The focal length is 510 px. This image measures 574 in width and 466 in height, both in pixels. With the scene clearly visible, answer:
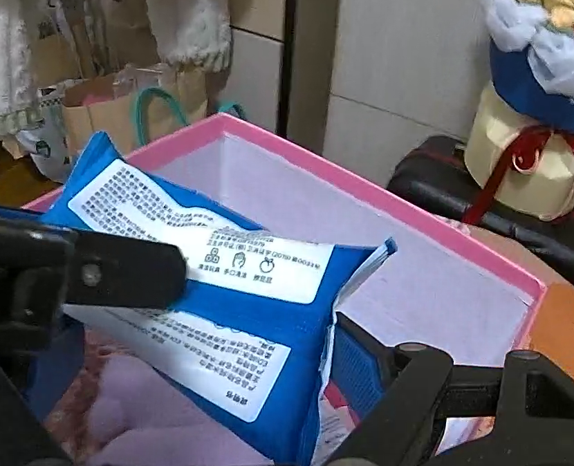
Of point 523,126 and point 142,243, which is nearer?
point 142,243

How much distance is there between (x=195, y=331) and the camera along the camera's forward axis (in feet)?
0.464

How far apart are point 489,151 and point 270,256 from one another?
1.973ft

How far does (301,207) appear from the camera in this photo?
29.2 cm

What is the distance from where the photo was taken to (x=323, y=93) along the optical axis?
44.29 inches

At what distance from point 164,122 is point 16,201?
2.171 feet

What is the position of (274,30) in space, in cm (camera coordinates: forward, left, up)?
(109.4, 1.9, 45.1)

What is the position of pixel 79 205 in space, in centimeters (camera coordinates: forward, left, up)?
(16.1, 6.9, 0.9)

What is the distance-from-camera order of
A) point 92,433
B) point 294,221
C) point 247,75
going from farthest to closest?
point 247,75
point 294,221
point 92,433

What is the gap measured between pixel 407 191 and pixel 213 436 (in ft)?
2.057

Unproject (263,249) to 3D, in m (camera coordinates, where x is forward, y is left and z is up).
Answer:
(0.153, 0.007, -0.005)

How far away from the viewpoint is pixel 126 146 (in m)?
1.022

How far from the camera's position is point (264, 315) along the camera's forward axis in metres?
0.142

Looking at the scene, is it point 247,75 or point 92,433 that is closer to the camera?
point 92,433

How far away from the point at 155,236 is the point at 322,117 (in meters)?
0.968

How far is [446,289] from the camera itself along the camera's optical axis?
0.249m

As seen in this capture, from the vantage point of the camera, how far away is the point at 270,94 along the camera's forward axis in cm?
119.3

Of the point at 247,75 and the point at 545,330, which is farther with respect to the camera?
the point at 247,75

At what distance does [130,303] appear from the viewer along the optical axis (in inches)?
4.88

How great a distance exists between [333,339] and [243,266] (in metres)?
0.035

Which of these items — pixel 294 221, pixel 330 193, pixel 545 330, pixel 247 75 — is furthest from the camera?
pixel 247 75

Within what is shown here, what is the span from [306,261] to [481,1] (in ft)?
1.712

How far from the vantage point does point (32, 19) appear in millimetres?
853
